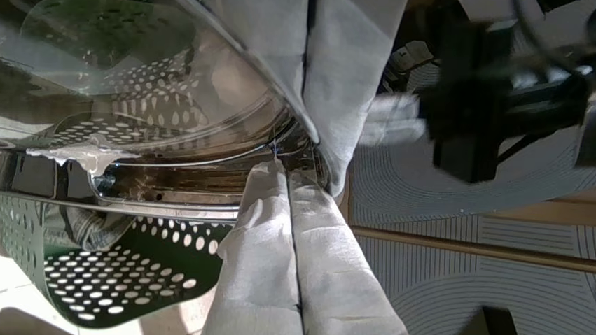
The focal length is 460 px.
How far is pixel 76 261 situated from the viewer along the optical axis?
66.7 cm

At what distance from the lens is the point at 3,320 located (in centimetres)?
70.0

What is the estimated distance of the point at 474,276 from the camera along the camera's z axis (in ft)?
2.928

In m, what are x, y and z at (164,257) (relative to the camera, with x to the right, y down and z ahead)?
(-0.206, 0.138, 0.669)

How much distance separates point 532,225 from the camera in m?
0.831

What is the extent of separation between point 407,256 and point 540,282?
0.278 m

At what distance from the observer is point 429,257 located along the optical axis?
3.214ft

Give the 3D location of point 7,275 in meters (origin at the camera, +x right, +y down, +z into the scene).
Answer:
(-0.498, 0.184, 0.708)

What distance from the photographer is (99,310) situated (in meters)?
0.533

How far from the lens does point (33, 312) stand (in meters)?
0.737

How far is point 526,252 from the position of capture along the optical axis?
813 millimetres

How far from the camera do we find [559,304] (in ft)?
2.640

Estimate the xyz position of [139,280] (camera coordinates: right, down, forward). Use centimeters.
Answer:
(-22.7, 16.1, 61.2)
